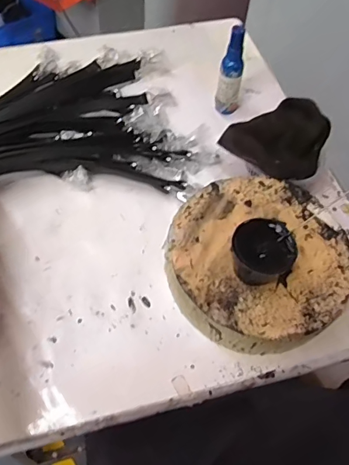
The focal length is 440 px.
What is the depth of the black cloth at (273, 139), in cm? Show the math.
Edge pixels: (219, 138), (328, 138)
Actual size ≈ 14.0 cm
Size in pixels = 328 - 219 = 109 px
Distance from the camera = focal length * actual size / size in pixels = 440 * 14.0 / 109 = 56.5 cm
